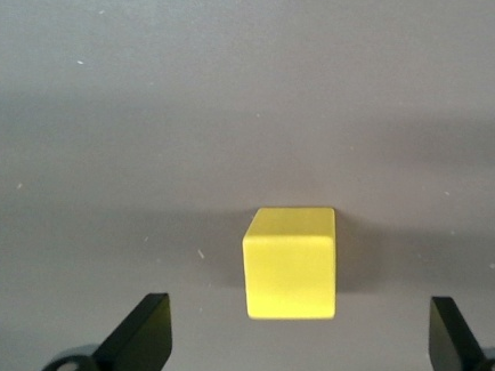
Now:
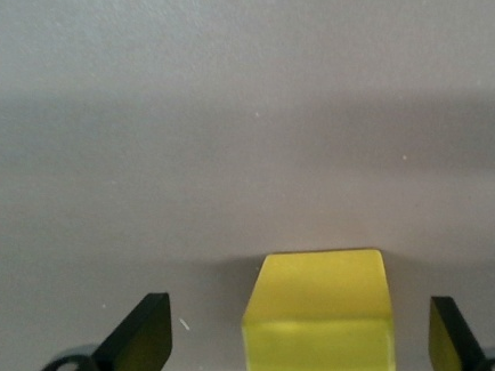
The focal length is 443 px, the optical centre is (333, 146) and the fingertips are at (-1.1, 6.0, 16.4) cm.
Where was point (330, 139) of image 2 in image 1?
[307, 135]
